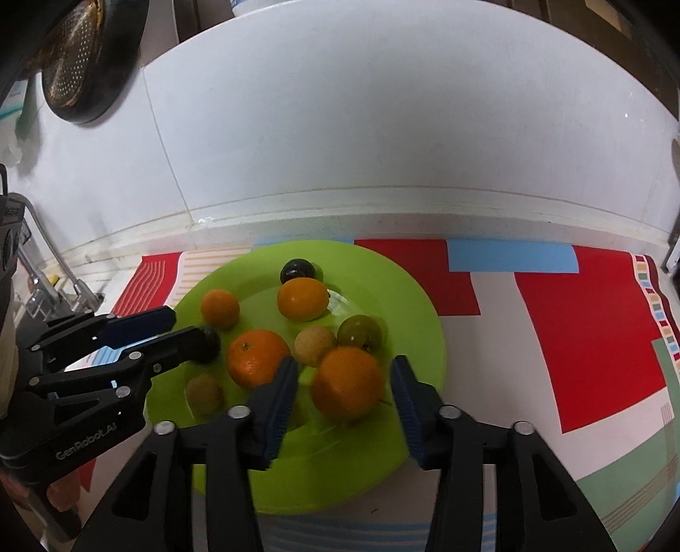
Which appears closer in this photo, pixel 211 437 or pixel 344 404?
pixel 211 437

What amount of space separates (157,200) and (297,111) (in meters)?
0.20

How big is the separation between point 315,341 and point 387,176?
15.3 cm

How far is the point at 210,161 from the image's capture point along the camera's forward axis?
208 millimetres

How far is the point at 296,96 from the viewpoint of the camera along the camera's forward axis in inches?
6.46

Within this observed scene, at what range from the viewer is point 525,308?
0.591 feet

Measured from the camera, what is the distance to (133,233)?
0.28m

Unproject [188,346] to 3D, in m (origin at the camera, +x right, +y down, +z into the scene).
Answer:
(-0.087, 0.031, 0.126)

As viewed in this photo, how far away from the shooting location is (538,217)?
199 mm

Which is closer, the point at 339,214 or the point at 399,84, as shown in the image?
the point at 399,84

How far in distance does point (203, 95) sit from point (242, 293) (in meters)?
0.19

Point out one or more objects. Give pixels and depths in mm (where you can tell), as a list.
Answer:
- patchwork mat (587,322)
- white backsplash (383,127): 180 mm
- faucet (86,294)
- dark plum (208,343)
- lime-green plate (417,322): 166 mm
- round strainer (80,64)

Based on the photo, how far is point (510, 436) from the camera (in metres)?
0.06

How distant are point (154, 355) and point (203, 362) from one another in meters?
0.07

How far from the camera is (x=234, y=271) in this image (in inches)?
8.93

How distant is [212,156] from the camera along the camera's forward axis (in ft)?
0.67

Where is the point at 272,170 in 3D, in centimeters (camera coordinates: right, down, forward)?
(-6.6, -11.2, 21.7)
